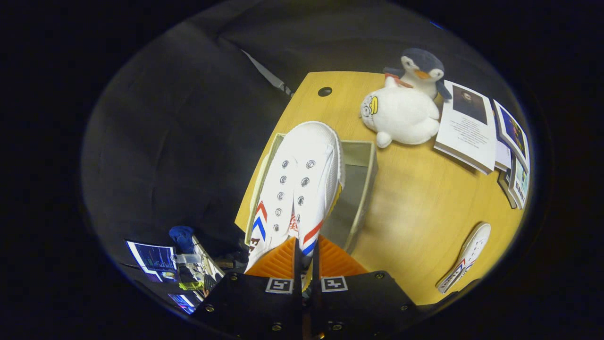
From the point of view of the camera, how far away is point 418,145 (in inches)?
3.05

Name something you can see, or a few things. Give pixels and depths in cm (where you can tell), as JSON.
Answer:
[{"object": "light wooden table", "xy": [424, 202], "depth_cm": 7.0}, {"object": "grey penguin plush", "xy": [421, 68]}, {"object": "white plush toy", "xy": [401, 118], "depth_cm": 6.5}]

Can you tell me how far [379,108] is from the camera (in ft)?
0.238

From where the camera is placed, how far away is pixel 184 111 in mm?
129

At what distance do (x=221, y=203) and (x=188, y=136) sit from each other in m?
0.137

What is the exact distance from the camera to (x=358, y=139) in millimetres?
103

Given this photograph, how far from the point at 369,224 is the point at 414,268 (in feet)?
0.166

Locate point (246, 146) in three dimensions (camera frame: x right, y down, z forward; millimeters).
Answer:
(-93, -54, 226)

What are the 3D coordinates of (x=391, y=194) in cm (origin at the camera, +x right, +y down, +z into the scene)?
(5.1, 1.3, 8.2)

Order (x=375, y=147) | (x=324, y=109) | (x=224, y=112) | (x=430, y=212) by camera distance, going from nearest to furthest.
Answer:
(x=430, y=212) < (x=375, y=147) < (x=324, y=109) < (x=224, y=112)

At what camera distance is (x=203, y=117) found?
0.502ft

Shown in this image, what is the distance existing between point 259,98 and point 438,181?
245 millimetres

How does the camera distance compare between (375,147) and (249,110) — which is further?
(249,110)

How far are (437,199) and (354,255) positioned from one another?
0.067 m

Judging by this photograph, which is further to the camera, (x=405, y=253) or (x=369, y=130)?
(x=369, y=130)

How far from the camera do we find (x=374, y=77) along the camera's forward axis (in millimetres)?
105

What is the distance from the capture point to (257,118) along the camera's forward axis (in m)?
0.218

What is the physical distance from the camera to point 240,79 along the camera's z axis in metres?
0.162
